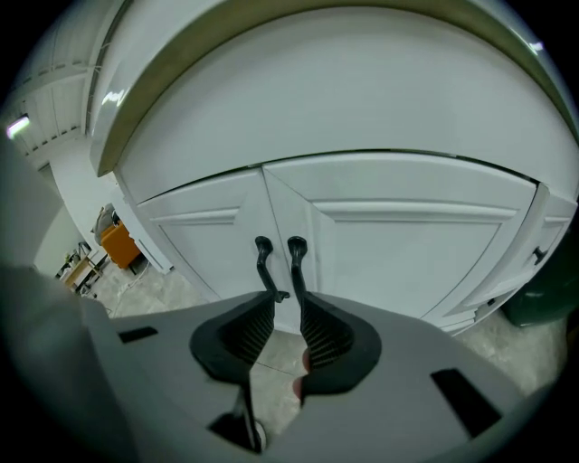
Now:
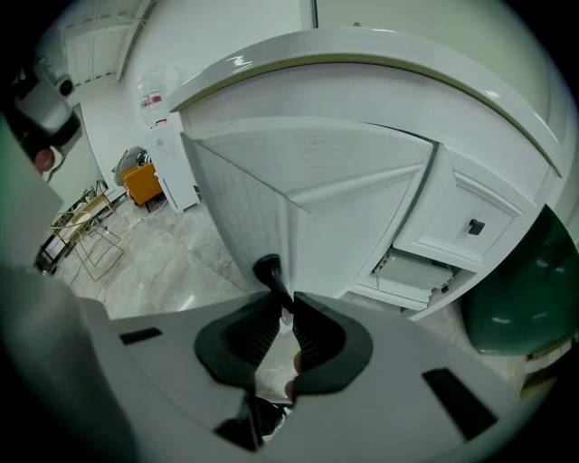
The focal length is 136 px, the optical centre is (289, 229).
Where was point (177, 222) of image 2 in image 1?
[166, 285]
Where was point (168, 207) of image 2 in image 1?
[153, 268]
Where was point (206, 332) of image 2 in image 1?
on the gripper
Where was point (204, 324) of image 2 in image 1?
on the gripper
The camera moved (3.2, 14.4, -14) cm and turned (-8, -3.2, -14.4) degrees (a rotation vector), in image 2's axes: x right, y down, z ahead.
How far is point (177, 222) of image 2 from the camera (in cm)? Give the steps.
Same point in image 1: (166, 285)
Lens distortion: too large to triangulate
Depth by eye ~ 107.5 cm
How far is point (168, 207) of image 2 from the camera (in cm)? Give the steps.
Same point in image 1: (153, 268)
Lens distortion: too large to triangulate
Depth by eye ~ 130.3 cm
